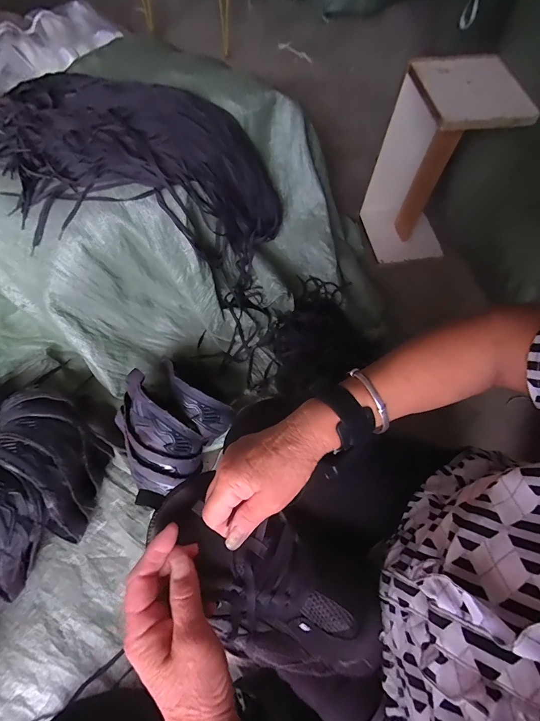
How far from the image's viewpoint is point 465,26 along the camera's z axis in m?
1.106

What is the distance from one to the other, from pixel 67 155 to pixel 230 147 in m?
0.312

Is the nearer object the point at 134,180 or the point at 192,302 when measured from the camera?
the point at 134,180

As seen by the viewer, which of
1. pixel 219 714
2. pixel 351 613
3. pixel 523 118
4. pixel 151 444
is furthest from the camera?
pixel 523 118

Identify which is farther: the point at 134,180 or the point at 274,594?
the point at 134,180

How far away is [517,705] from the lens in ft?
0.567

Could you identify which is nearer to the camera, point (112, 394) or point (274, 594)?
point (274, 594)

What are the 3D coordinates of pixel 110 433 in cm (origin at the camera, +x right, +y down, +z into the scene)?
(-32.9, 15.2, 71.1)

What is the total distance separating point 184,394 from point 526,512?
57.8 cm

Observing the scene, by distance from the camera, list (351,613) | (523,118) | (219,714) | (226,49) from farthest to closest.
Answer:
(226,49) > (523,118) > (351,613) > (219,714)

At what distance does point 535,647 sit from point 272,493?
0.575 ft

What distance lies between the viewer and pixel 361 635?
294mm

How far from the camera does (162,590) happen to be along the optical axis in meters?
0.271

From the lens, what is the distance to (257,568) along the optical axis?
303mm

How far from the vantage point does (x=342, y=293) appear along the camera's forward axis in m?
0.939

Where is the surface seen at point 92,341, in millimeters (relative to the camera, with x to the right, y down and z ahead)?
(-389, -40, 761)

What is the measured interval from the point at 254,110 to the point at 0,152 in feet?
1.685

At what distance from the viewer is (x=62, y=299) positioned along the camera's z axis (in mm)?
714

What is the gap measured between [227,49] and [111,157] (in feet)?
3.913

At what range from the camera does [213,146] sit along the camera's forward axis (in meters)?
0.705

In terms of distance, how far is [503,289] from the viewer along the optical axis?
3.380 feet

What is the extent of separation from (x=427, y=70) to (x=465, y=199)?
0.314 meters

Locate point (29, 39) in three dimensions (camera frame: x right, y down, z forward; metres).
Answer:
(-0.770, -1.024, 1.143)
